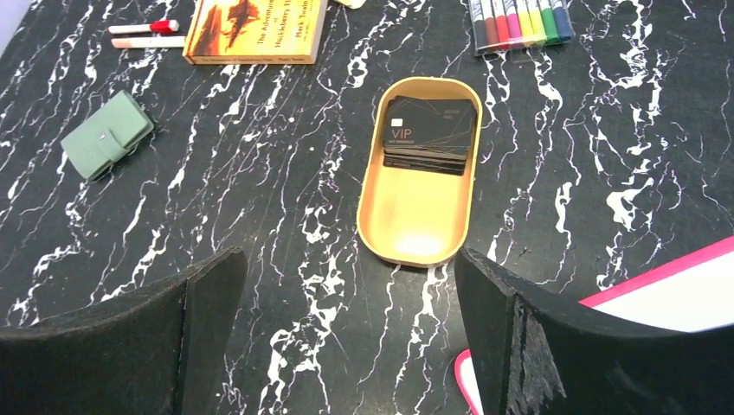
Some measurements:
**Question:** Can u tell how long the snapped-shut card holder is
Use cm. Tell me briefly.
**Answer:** The longest measurement of the snapped-shut card holder is around 11.1 cm.

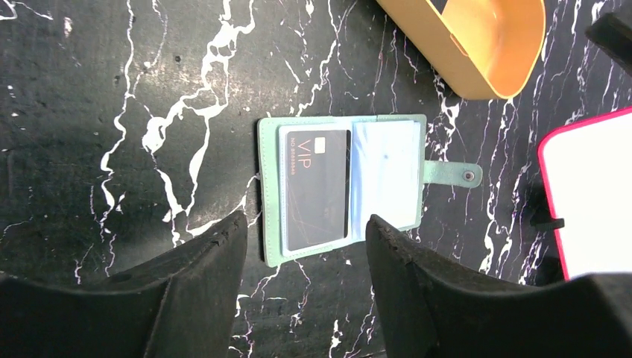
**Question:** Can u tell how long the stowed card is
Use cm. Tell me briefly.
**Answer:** The longest measurement of the stowed card is around 8.9 cm.

